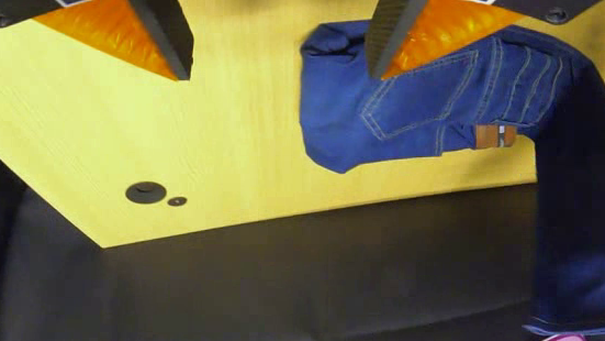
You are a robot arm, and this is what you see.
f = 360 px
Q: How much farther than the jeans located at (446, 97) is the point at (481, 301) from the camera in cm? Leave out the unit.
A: 5.9
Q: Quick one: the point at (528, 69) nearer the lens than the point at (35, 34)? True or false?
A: false
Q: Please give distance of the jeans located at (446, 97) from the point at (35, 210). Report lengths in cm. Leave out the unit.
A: 72.2
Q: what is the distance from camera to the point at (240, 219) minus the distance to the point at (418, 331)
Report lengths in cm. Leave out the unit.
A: 13.0
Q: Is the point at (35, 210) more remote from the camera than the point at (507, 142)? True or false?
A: true
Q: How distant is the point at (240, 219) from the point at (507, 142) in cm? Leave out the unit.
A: 38.7
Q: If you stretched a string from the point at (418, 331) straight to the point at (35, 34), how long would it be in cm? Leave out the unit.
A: 52.1
